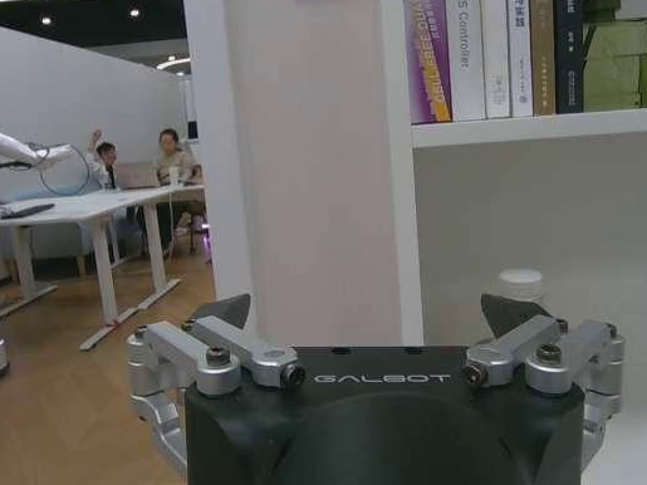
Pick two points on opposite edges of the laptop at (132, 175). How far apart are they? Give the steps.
Actual size ≈ 33.0 cm
Opposite edges: (114, 175), (156, 175)
Apparent size = 156 - 114 = 42 px
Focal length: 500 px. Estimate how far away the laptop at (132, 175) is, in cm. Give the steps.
Distance = focal length · actual size / apparent size = 500 · 33.0 / 42 = 392.9 cm
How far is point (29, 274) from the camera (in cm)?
333.6
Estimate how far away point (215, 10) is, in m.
0.638
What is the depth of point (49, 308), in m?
3.204
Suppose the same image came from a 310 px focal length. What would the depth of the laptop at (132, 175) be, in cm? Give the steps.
Distance = focal length · actual size / apparent size = 310 · 33.0 / 42 = 243.6 cm
